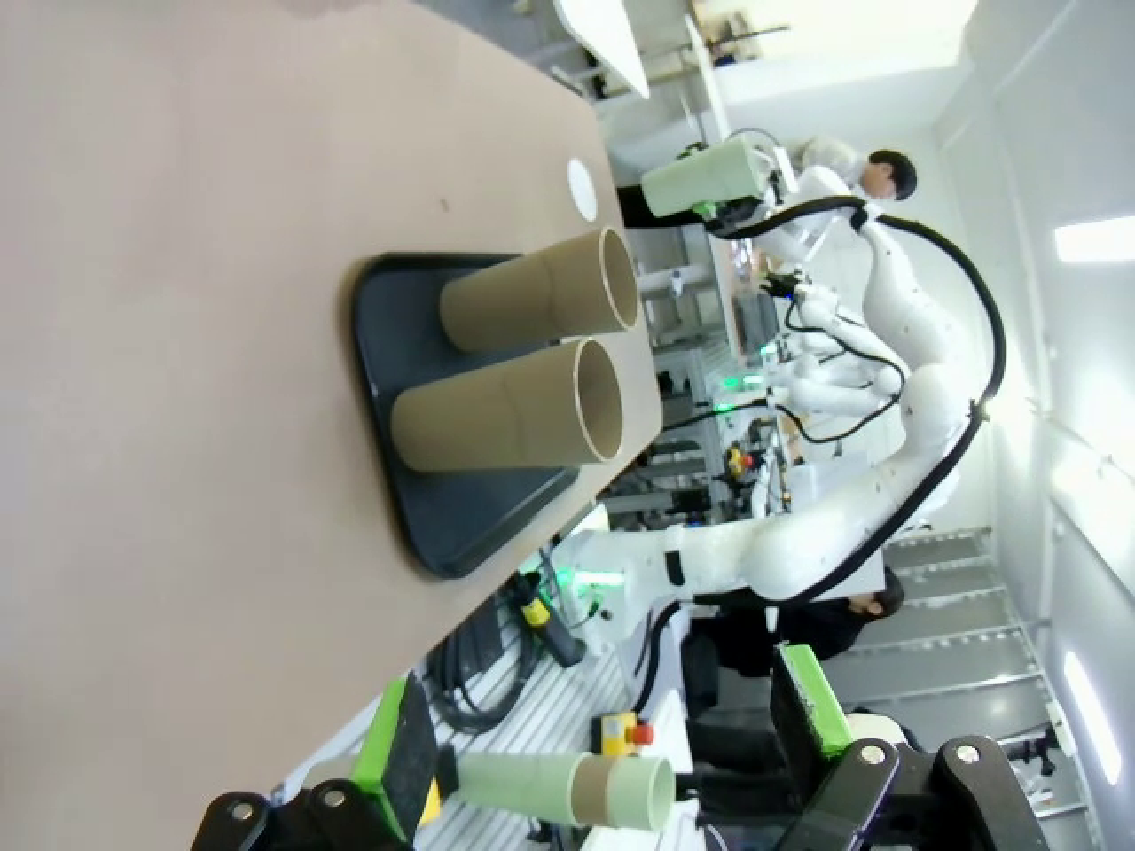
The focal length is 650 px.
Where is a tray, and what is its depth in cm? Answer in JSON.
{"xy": [401, 355], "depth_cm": 49.6}
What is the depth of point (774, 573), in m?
0.897
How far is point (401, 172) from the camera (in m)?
0.519
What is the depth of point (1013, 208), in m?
3.215
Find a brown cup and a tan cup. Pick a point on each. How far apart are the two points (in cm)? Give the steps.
Brown cup: pixel (532, 291), depth ≈ 49.8 cm
Tan cup: pixel (506, 412), depth ≈ 41.9 cm
Difference in the image plane ≈ 9.9 cm
Depth difference = 49.8 - 41.9 = 7.9 cm
Distance = √(difference in the image plane² + depth difference²) = √(9.9² + 7.9²) = 12.7 cm
